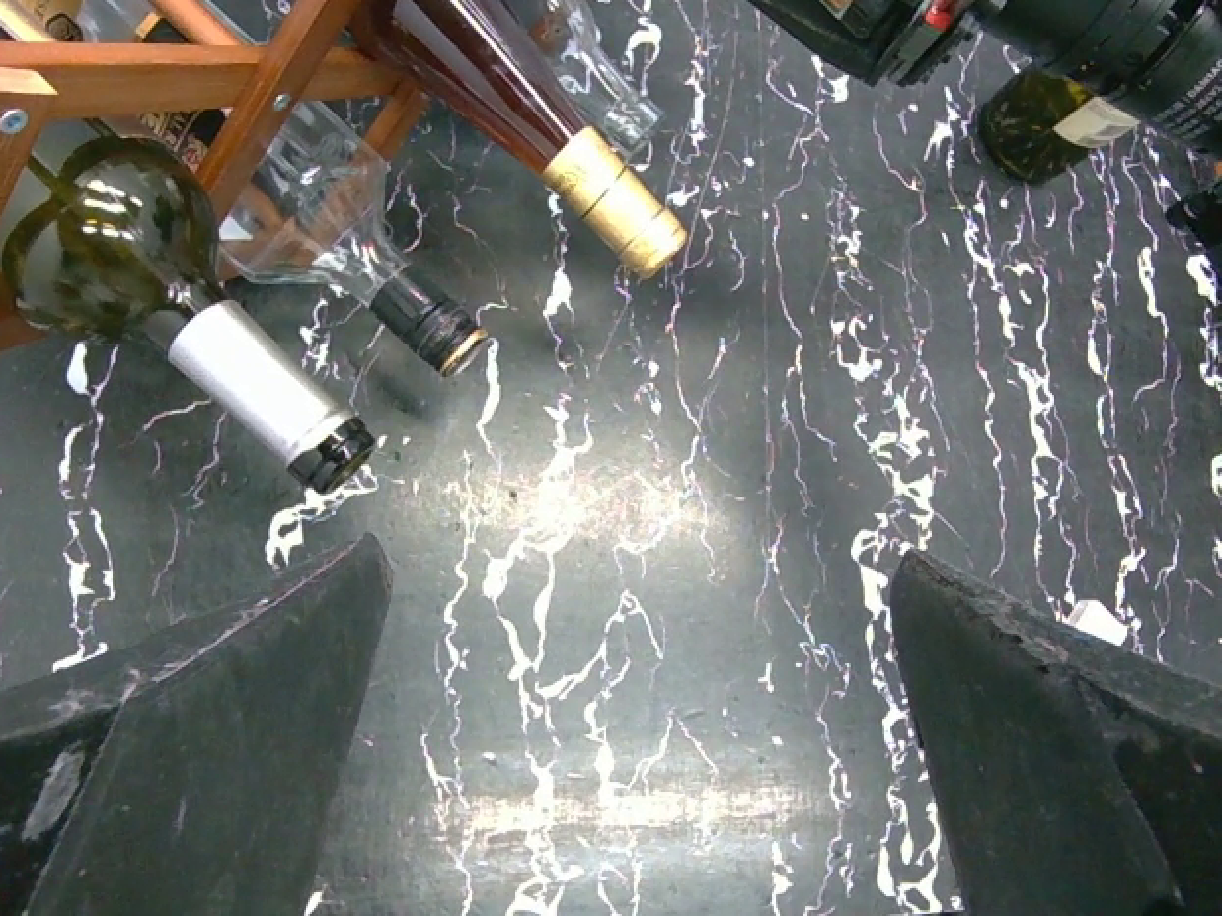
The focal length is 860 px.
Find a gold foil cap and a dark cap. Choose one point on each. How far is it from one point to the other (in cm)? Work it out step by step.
Gold foil cap: pixel (614, 204), depth ≈ 35.2 cm
Dark cap: pixel (419, 324), depth ≈ 37.4 cm
Offset in the image plane ≈ 9.8 cm
Depth offset = 37.4 − 35.2 = 2.2 cm
Total distance = √(offset in the image plane² + depth offset²) = √(9.8² + 2.2²) = 10.0 cm
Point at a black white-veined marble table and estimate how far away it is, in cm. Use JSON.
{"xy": [713, 364], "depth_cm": 50.3}
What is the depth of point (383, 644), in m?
0.425
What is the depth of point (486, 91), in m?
0.340
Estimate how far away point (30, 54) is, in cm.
22.0
